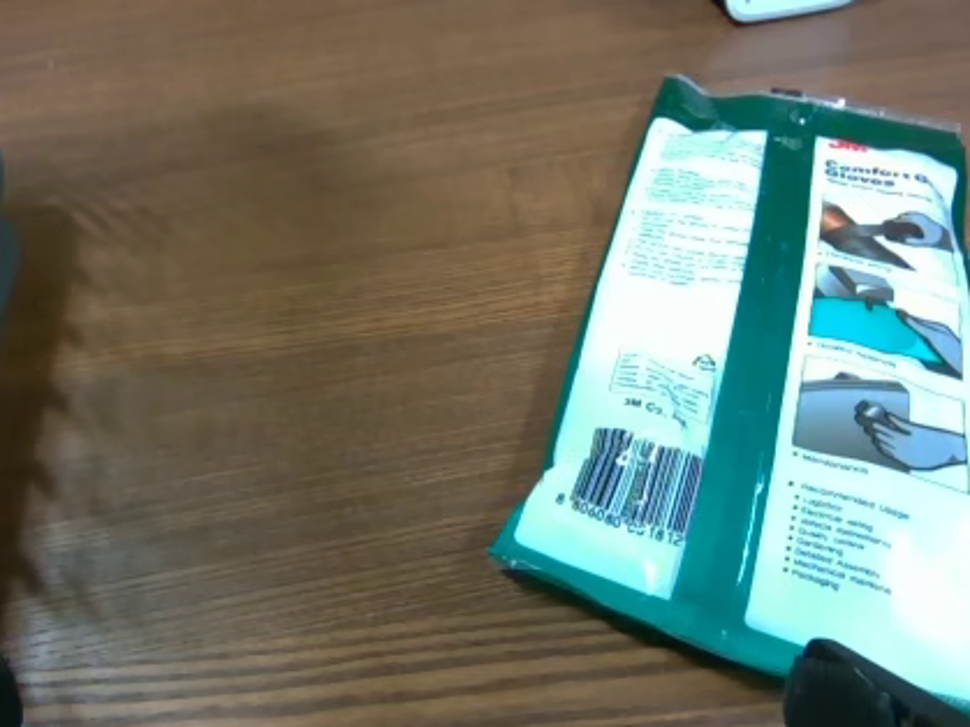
**Question:** Does the large green packet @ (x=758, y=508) lie closer than 20 inches to the tips of the claw? Yes or no?
**Answer:** yes

